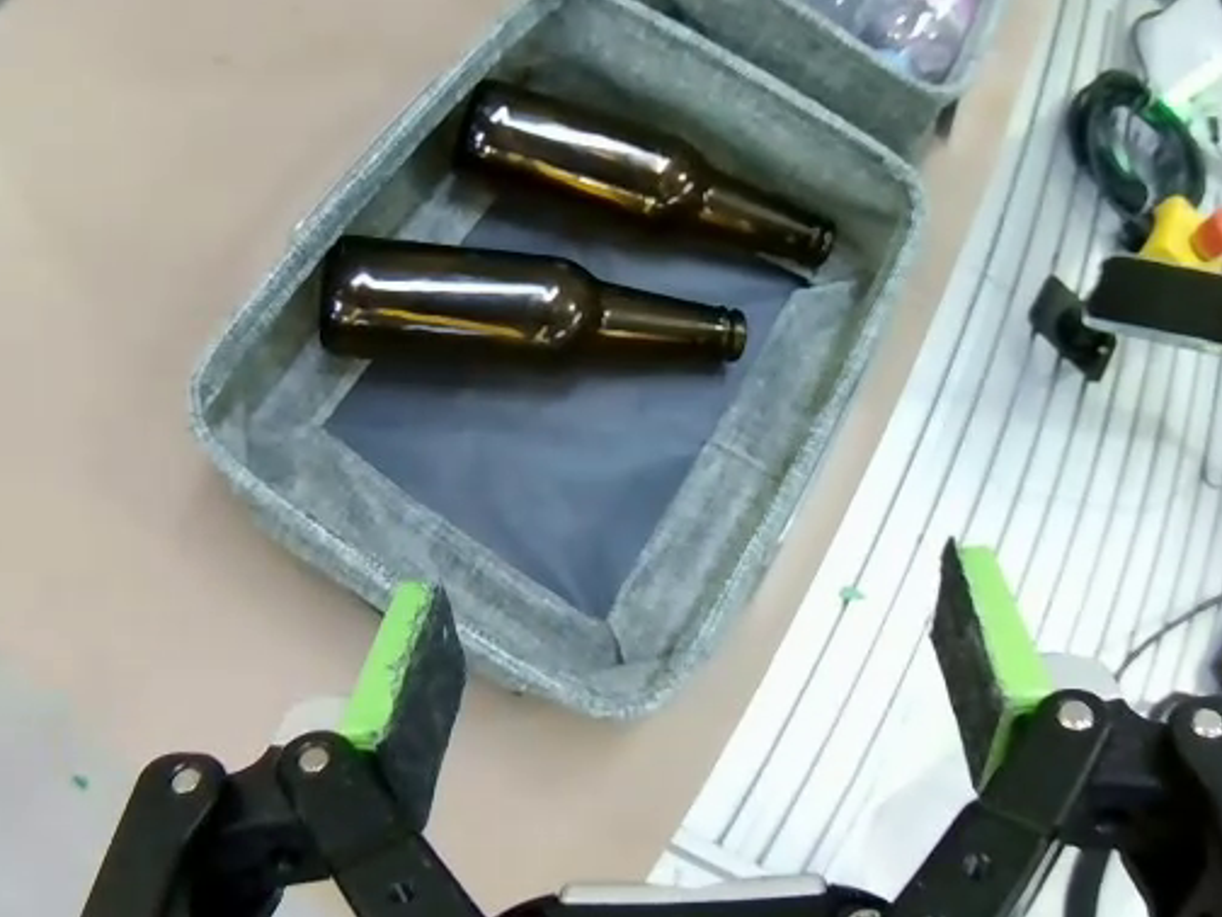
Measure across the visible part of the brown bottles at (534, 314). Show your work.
Actual size ≈ 4.2 cm
Edges: (534, 352), (535, 255)
Size in pixels = sqrt((535 - 534)^2 + (352 - 255)^2) = 97 px
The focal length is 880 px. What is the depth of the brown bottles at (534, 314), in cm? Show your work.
Depth = focal length * actual size / size in pixels = 880 * 4.2 / 97 = 38.1 cm
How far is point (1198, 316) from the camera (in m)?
0.502
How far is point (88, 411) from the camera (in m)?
0.392
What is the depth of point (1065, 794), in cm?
7.5
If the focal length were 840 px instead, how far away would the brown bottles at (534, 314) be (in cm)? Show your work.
Depth = focal length * actual size / size in pixels = 840 * 4.2 / 97 = 36.4 cm
